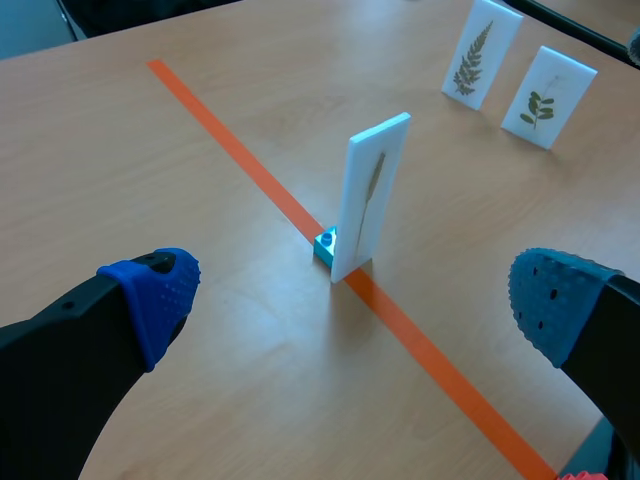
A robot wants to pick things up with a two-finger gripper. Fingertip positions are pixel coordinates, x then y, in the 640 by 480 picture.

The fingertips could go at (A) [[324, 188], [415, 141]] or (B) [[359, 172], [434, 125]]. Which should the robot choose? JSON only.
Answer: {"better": "A", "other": "finger_hits_object"}

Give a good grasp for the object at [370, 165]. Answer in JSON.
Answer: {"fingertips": [[332, 194], [409, 138]]}

